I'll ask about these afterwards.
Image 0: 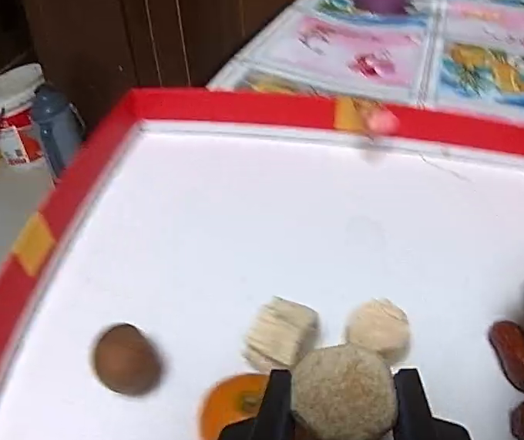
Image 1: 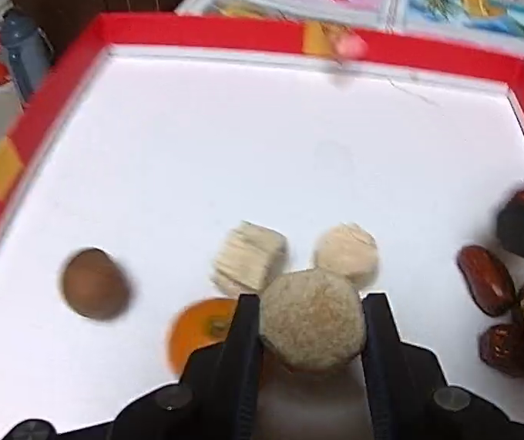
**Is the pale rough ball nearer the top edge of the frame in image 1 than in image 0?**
yes

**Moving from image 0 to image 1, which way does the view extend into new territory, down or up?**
down

